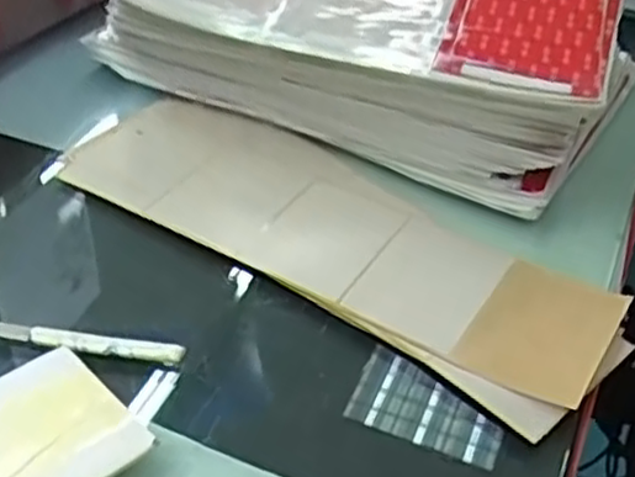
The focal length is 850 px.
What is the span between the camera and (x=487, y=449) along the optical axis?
40.1 cm

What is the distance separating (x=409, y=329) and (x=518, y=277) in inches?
5.05

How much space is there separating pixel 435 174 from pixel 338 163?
64 millimetres

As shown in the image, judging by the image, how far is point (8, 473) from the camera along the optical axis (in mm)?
351

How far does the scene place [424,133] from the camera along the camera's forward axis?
1.744 ft

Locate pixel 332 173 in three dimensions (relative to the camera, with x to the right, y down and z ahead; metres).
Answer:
(0.010, -0.042, 0.551)

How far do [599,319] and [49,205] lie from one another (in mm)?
334

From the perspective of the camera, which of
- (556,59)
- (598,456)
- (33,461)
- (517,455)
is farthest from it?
(598,456)

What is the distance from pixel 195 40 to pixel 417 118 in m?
0.149

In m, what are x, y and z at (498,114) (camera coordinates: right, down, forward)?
(0.108, -0.074, 0.512)

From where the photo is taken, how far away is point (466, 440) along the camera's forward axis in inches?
15.97

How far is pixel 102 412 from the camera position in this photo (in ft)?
1.259

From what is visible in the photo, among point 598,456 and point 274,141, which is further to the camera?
point 598,456

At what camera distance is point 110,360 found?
16.57 inches

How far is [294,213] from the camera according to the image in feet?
1.803

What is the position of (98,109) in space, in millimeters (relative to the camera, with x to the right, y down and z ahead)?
(-163, -96, 639)

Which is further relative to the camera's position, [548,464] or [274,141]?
[274,141]

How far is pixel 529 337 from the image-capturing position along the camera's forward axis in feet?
1.451

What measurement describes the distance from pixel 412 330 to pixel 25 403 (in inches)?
10.83

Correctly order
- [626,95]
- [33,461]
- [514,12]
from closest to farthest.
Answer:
1. [33,461]
2. [514,12]
3. [626,95]

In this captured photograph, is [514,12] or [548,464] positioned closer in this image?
[548,464]

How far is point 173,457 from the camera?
14.95 inches

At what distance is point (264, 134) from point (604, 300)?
244mm
